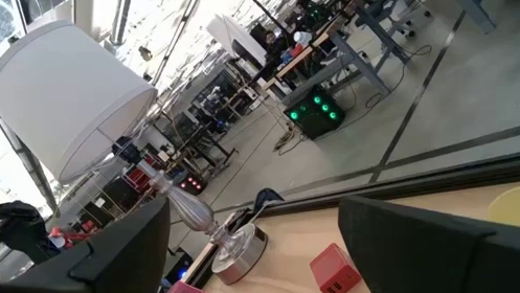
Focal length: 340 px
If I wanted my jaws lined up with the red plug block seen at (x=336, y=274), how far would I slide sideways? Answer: 4.5 in right
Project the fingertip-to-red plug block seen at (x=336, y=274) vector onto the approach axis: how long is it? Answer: 8.7 in
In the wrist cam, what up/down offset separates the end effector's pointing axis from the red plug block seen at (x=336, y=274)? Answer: 8.3 in down
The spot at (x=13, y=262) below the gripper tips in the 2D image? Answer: yes
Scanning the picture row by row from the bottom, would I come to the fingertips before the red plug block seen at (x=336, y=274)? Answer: no
